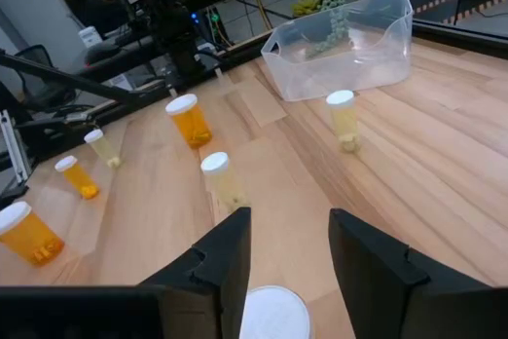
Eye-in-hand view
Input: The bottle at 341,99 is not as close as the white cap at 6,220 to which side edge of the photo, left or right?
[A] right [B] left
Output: [B]
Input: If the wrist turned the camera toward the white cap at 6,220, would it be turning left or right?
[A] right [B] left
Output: [B]
